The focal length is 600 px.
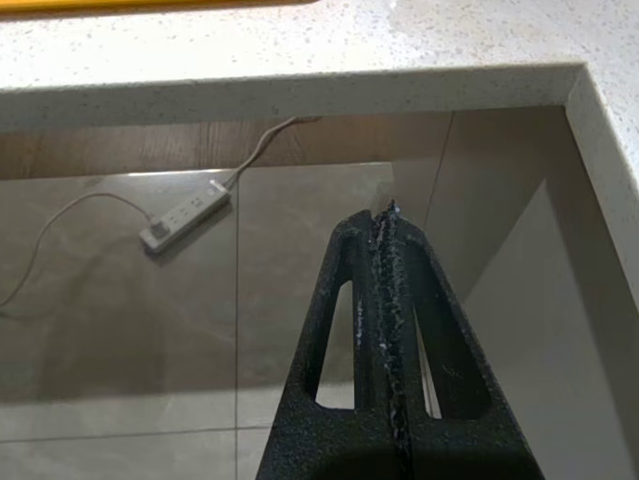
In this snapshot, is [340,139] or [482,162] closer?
[482,162]

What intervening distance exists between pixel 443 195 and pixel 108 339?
2.383ft

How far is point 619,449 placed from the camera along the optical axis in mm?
396

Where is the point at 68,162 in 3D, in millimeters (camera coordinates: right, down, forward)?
(-589, -183, 1415)

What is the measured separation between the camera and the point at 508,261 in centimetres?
58.9

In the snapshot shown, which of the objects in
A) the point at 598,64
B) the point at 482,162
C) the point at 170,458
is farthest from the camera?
the point at 170,458

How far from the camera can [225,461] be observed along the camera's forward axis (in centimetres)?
105.0

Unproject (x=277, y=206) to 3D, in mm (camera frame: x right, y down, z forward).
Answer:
(-92, -74, 1347)

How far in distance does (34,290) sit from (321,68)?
1.061 metres

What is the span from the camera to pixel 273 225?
1.318m

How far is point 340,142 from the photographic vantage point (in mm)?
1462

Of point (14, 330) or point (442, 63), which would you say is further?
point (14, 330)

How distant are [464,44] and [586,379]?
0.255 meters

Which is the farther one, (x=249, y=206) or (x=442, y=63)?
(x=249, y=206)

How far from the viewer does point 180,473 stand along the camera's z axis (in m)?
1.038

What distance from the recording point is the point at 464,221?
2.388 ft

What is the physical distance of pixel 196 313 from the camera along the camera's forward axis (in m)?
1.202

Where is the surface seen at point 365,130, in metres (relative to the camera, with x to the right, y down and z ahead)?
(0.114, -0.268, 1.484)

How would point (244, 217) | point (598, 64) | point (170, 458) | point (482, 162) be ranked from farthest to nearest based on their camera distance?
point (244, 217) → point (170, 458) → point (482, 162) → point (598, 64)

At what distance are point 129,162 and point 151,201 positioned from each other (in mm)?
134

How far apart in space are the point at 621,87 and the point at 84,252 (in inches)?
45.12

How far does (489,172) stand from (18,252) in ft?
3.438

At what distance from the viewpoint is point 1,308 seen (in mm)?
1205
